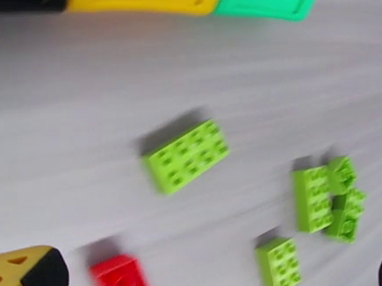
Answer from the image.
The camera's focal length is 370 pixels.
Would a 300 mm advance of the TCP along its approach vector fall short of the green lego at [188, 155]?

No

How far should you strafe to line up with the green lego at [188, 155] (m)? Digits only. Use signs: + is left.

0.018

